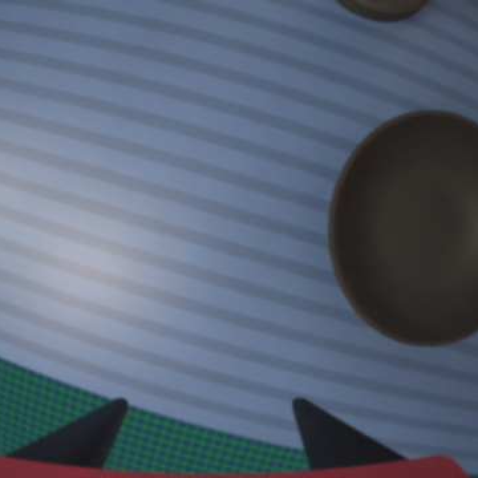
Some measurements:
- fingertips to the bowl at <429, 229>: 141 mm to the right / 49 mm up / 149 mm forward
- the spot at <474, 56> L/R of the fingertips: Right
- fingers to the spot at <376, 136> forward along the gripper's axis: 114 mm
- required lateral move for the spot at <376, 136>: Right
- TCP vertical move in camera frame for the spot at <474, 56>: Up
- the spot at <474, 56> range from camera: 273 mm
